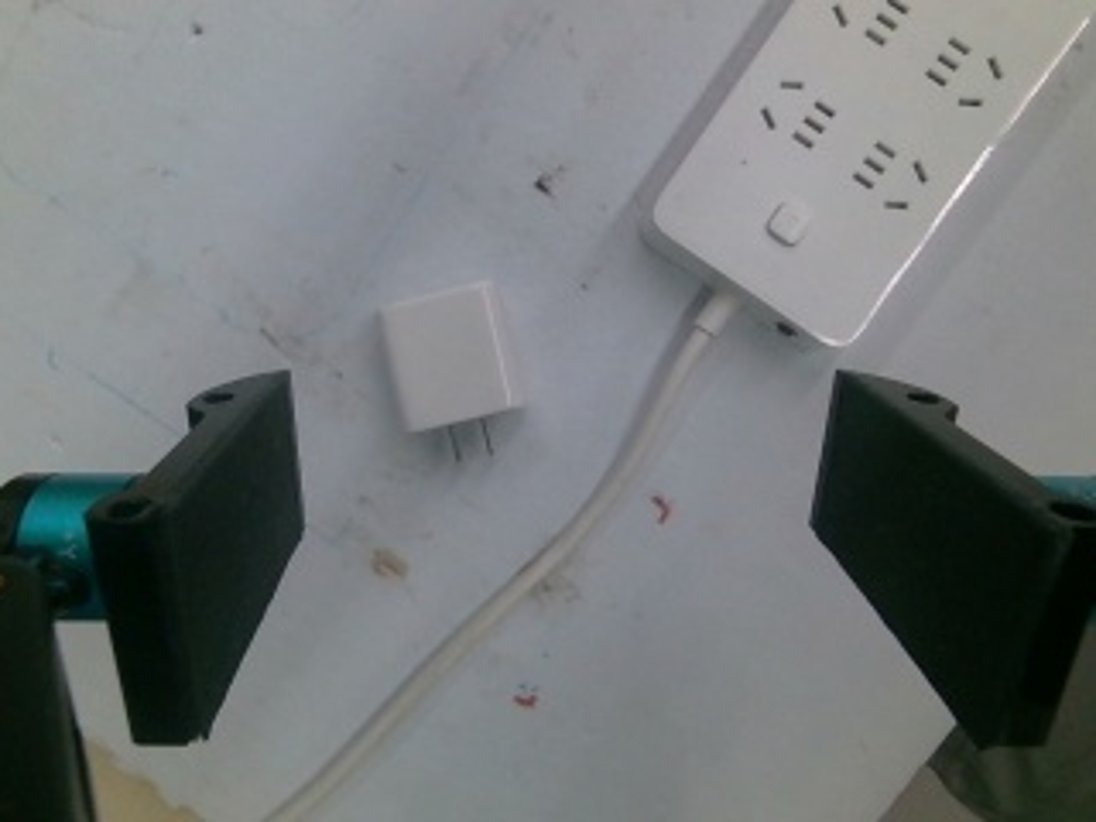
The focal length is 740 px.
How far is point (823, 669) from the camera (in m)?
0.295
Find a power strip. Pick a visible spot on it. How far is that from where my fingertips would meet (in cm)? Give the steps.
Where the fingertips would meet: pixel (560, 453), depth ~ 11.2 cm
Power strip: pixel (885, 90), depth ~ 25.8 cm
Ahead = object depth - fingertip depth = 25.8 - 11.2 = 14.6 cm
Right of the fingertips ~ 12.8 cm
Down from the fingertips ~ -11.8 cm
Distance = sqrt(ahead**2 + right**2 + down**2) = sqrt(14.6**2 + 12.8**2 + (-11.8)**2) = 22.7 cm
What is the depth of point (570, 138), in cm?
29.3
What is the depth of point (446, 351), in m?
0.277
